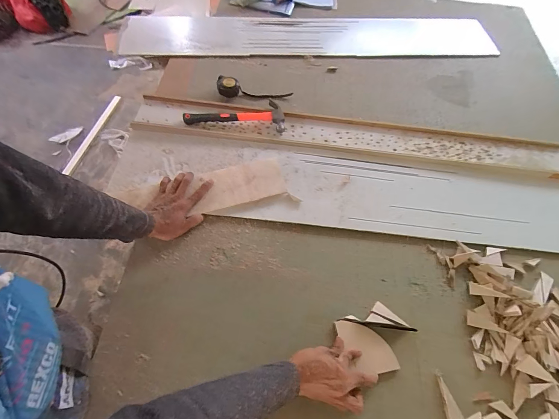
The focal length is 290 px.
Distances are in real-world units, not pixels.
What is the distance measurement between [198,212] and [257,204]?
13.5cm

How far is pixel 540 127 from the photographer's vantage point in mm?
820

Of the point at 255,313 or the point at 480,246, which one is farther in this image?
the point at 480,246

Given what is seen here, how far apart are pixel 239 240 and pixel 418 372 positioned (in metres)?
0.431

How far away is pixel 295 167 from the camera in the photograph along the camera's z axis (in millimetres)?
735

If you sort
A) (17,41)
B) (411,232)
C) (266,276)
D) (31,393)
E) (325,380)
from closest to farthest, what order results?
(31,393) < (325,380) < (266,276) < (411,232) < (17,41)

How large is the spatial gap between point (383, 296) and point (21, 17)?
9.353 ft

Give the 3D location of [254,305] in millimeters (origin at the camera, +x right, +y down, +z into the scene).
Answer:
(-50, 189, 572)

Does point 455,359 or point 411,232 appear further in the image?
point 411,232

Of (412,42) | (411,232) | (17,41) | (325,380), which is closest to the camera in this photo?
(325,380)

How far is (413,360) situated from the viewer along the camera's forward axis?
1.795 feet

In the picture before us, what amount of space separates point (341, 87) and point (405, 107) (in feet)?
0.667

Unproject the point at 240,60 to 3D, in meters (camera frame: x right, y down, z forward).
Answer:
(-0.125, -0.480, 0.934)

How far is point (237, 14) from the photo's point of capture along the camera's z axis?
41.30 inches

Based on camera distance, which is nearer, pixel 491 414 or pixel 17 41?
pixel 491 414

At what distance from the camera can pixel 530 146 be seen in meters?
0.788

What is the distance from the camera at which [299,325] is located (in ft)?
1.863

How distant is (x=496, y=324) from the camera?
1.863 ft

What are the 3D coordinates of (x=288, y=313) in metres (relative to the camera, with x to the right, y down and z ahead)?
(0.018, 0.206, 0.577)

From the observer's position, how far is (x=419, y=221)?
68.5cm

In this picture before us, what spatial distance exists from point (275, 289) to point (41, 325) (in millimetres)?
373

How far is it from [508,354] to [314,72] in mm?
872

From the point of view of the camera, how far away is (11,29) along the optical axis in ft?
6.495
